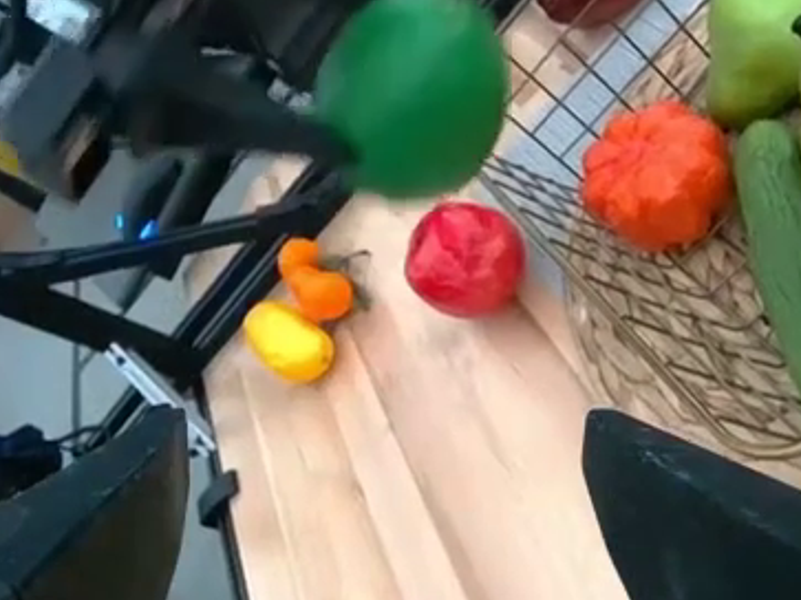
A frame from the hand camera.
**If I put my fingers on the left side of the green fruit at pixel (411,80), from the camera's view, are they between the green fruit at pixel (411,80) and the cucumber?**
No.

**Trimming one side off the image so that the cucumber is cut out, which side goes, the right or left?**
Right.

